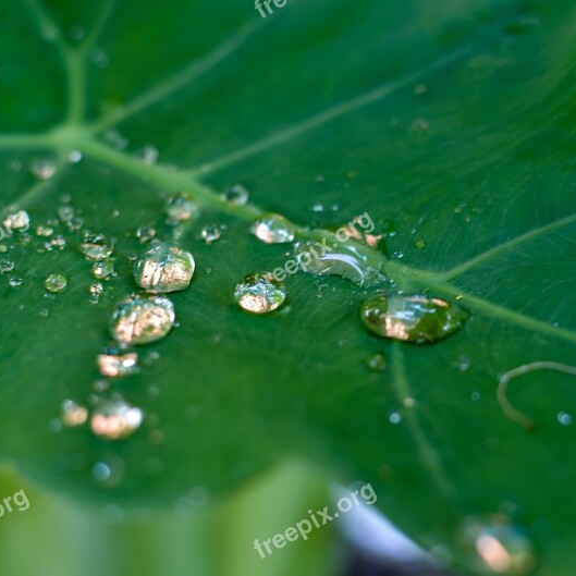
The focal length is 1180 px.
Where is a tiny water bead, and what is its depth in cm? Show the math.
Location: (412, 317)
Opposite edges: (360, 314), (464, 320)
Apparent span = sqrt((464 - 360)**2 + (320 - 314)**2) = 104 px
True span ~ 1.2 cm
Depth = focal length * true span / apparent span = 1180 * 1.2 / 104 = 13.6 cm
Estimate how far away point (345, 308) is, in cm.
13.9
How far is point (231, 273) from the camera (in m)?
0.146
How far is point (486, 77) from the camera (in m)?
0.162
